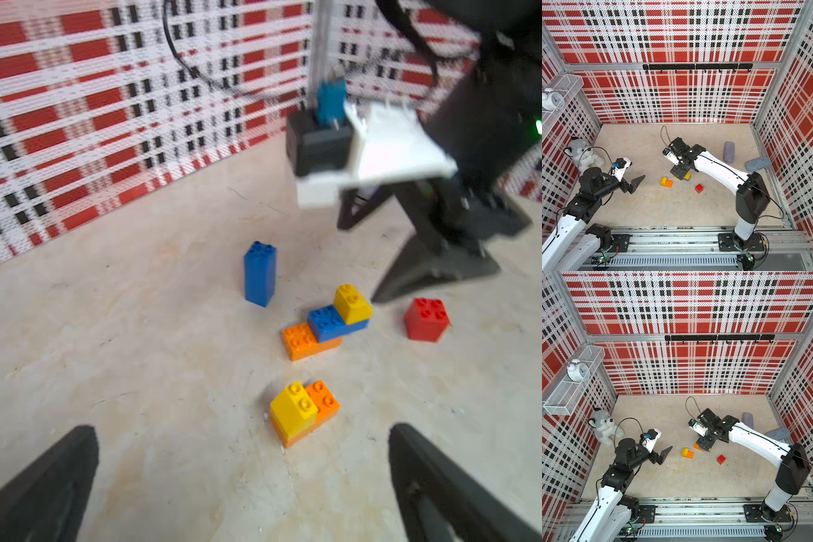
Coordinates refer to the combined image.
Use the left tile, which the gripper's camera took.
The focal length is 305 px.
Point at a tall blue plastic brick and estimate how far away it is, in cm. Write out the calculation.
Location: (259, 273)
Endpoints: (259, 241), (261, 306)
Size in the image = sqrt((261 - 259)**2 + (306 - 241)**2) = 65 px
Actual size ~ 8.5 cm
Depth = focal length * actual size / size in the image = 305 * 8.5 / 65 = 39.9 cm
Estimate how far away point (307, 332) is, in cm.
35.9
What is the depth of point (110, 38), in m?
0.495
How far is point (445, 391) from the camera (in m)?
0.325
